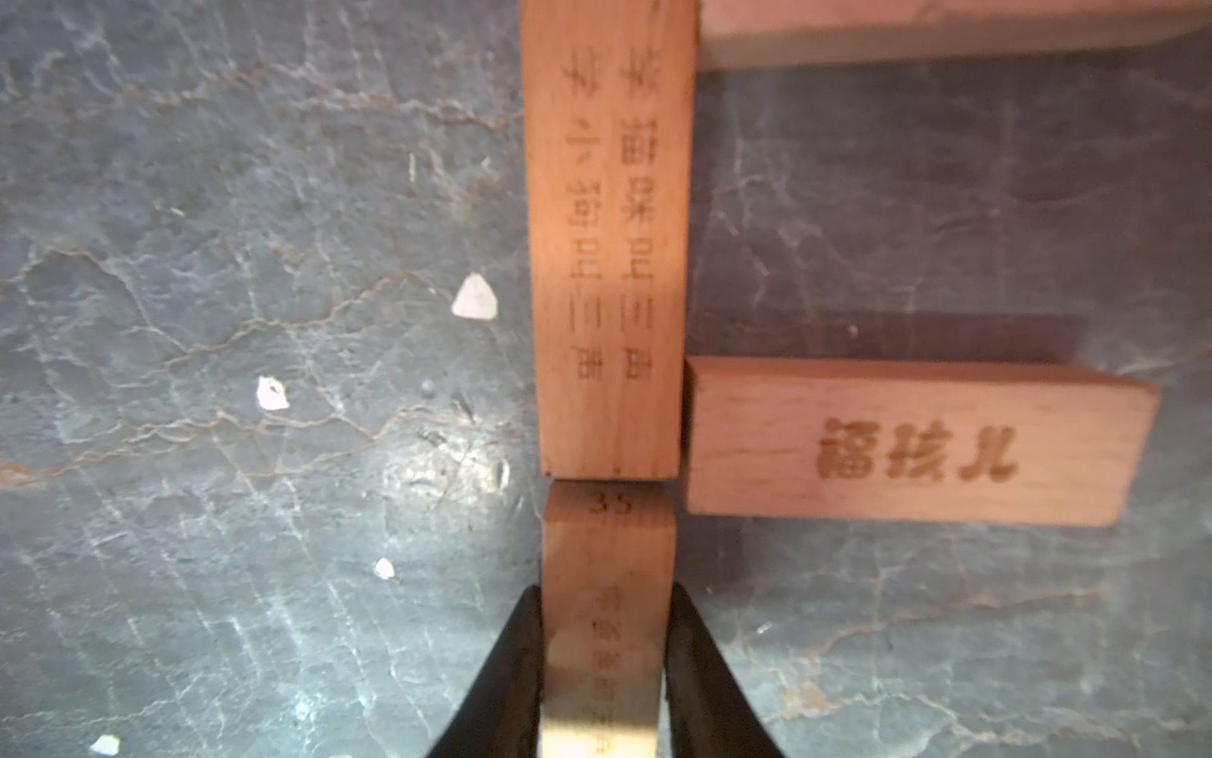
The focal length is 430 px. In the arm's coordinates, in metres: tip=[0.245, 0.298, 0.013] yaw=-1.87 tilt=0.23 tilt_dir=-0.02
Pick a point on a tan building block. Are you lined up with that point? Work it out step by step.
Tan building block: pixel (606, 539)
Going straight down, the gripper lands at: (602, 614)
Error right in the image ≈ 0.002 m
Error up in the image ≈ 0.025 m
Image right, in the arm's axes = (cos(yaw), sin(yaw)) = (cos(-1.87), sin(-1.87)) = (-0.295, -0.956)
Image up, in the arm's axes = (-sin(yaw), cos(yaw)) = (0.956, -0.295)
Move = error right · image right + error up · image up = 0.002 · (-0.295, -0.956) + 0.025 · (0.956, -0.295) = (0.023, -0.009) m
Target = tip + move = (0.245, 0.298) + (0.023, -0.009) = (0.268, 0.289) m
Length of the move = √(0.023² + (-0.009)²) = 0.025 m
Lined up (within 0.02 m)? 0.025 ≥ 0.02, so no
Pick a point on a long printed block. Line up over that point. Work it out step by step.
Long printed block: pixel (610, 230)
Going straight down, the gripper lands at: (602, 614)
Error right in the image ≈ 0.002 m
Error up in the image ≈ 0.076 m
Image right, in the arm's axes = (cos(yaw), sin(yaw)) = (cos(-1.87), sin(-1.87)) = (-0.295, -0.956)
Image up, in the arm's axes = (-sin(yaw), cos(yaw)) = (0.956, -0.295)
Move = error right · image right + error up · image up = 0.002 · (-0.295, -0.956) + 0.076 · (0.956, -0.295) = (0.072, -0.024) m
Target = tip + move = (0.245, 0.298) + (0.072, -0.024) = (0.317, 0.274) m
Length of the move = √(0.072² + (-0.024)²) = 0.076 m
Lined up to begin with (within 0.02 m)? 0.076 ≥ 0.02, so no
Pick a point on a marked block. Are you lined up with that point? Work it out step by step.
Marked block: pixel (911, 446)
Going straight down, the gripper lands at: (602, 614)
Error right in the image ≈ 0.054 m
Error up in the image ≈ 0.043 m
Image right, in the arm's axes = (cos(yaw), sin(yaw)) = (cos(-1.87), sin(-1.87)) = (-0.295, -0.956)
Image up, in the arm's axes = (-sin(yaw), cos(yaw)) = (0.956, -0.295)
Move = error right · image right + error up · image up = 0.054 · (-0.295, -0.956) + 0.043 · (0.956, -0.295) = (0.025, -0.064) m
Target = tip + move = (0.245, 0.298) + (0.025, -0.064) = (0.270, 0.234) m
Length of the move = √(0.025² + (-0.064)²) = 0.069 m
Lined up (within 0.02 m)? 0.069 ≥ 0.02, so no
